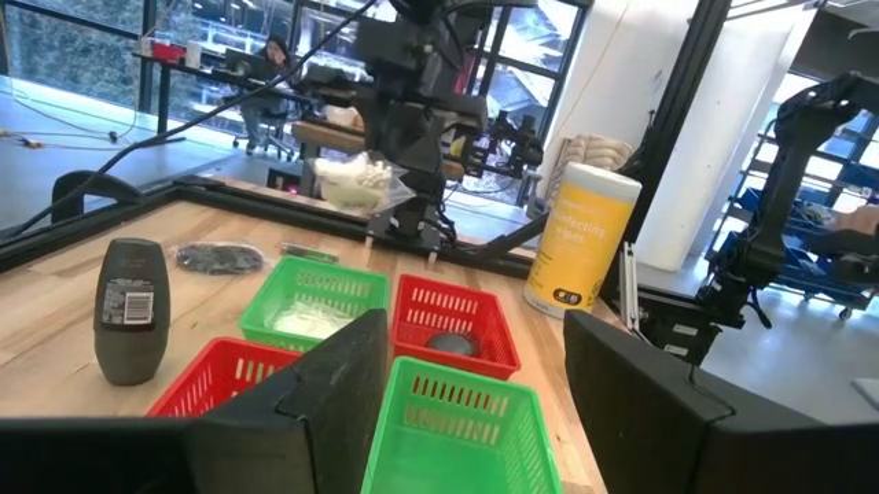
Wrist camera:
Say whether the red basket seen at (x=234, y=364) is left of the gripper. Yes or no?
yes
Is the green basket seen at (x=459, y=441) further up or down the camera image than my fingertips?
down
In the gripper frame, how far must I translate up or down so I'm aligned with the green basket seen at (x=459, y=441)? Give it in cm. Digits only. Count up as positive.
-21
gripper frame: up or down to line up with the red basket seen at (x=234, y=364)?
down
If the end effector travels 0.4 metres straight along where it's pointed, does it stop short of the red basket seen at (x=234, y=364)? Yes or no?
no
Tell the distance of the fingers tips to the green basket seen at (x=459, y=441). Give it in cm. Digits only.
28
